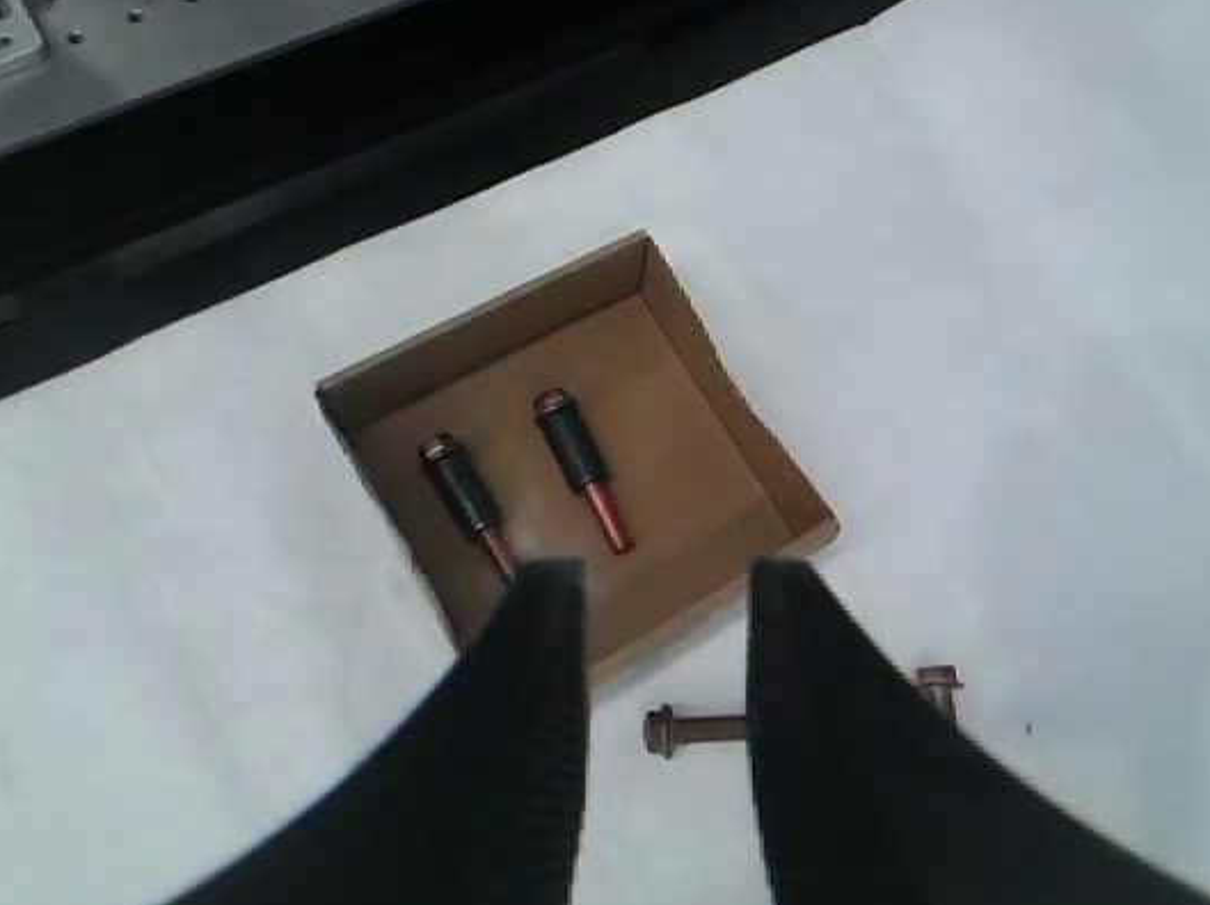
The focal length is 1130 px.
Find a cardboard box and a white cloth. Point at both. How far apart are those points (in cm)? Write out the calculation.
Cardboard box: pixel (712, 494), depth ≈ 47.5 cm
White cloth: pixel (1048, 225), depth ≈ 54.3 cm
Difference in the image plane ≈ 20.4 cm
Depth difference = 54.3 - 47.5 = 6.8 cm
Total distance = sqrt(difference in the image plane^2 + depth difference^2) = sqrt(20.4^2 + 6.8^2) = 21.5 cm
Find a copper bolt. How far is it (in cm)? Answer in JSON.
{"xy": [945, 682], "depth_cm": 45.0}
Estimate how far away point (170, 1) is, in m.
0.462
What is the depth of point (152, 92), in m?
0.451
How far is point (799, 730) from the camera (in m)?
0.089
